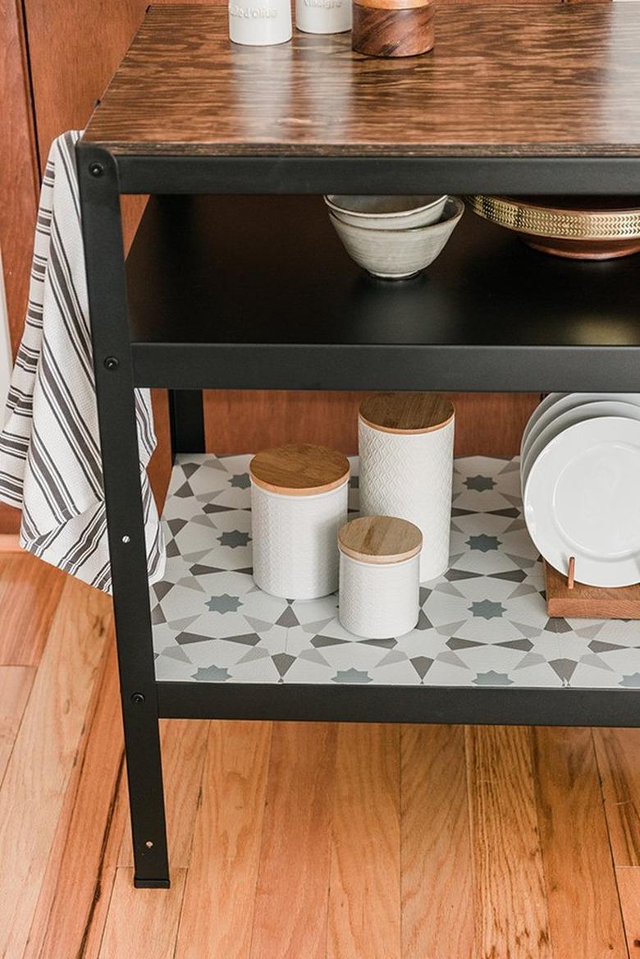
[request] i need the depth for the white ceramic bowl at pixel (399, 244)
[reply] 1.93m
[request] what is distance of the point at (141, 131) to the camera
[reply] 1.78m
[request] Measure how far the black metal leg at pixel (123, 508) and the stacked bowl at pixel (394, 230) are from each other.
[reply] 0.39m
